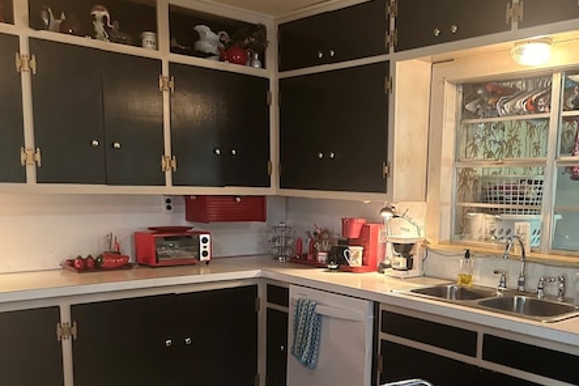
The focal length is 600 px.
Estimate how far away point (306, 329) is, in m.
3.17
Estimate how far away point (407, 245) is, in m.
3.36
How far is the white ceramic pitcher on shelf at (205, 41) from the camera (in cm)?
352.1
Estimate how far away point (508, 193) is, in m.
3.12
